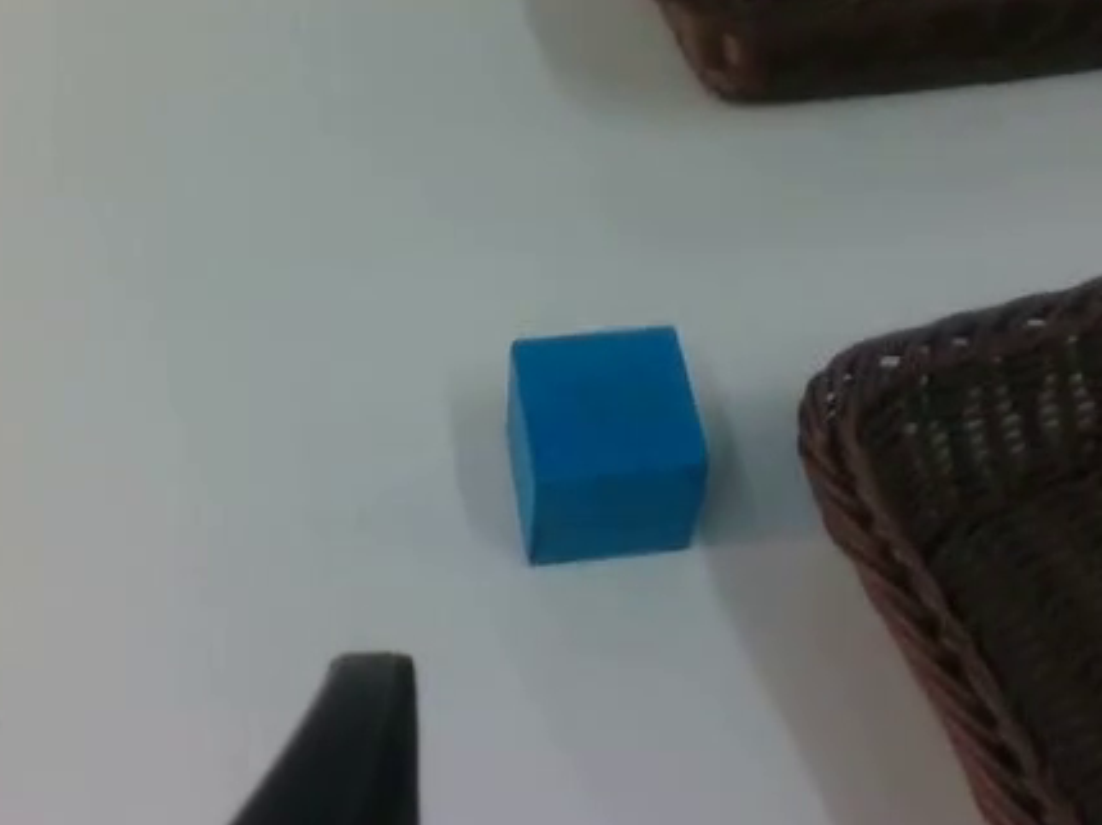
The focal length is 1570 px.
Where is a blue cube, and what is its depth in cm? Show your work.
Location: (611, 459)
Endpoints: (595, 334), (619, 553)
Apparent size = sqrt((619 - 595)**2 + (553 - 334)**2) = 220 px
Physical size ~ 6.5 cm
Depth = focal length * physical size / apparent size = 1570 * 6.5 / 220 = 46.4 cm
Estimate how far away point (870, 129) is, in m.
0.582
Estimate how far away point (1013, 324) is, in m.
0.444
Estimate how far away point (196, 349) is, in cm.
51.5
